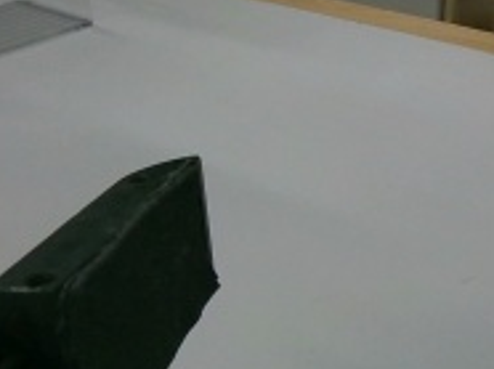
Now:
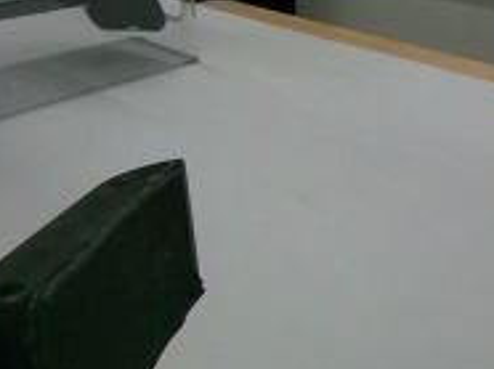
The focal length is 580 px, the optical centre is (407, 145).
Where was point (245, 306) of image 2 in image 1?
hidden
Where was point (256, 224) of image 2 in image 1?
hidden
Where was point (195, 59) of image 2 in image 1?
[88, 22]
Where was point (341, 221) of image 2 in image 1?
[239, 183]
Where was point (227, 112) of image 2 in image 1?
[124, 77]
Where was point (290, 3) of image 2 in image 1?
out of view
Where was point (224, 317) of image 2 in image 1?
hidden
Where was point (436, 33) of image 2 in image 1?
out of view
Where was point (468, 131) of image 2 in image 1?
[375, 83]
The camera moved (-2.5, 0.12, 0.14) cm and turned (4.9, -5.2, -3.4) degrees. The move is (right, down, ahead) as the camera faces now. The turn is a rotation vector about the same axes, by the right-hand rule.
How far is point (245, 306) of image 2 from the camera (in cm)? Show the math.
In image 1: hidden, so can't triangulate
Depth by eye ≈ 22.7 cm
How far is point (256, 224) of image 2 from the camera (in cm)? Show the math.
In image 1: hidden, so can't triangulate
Depth by eye ≈ 27.5 cm
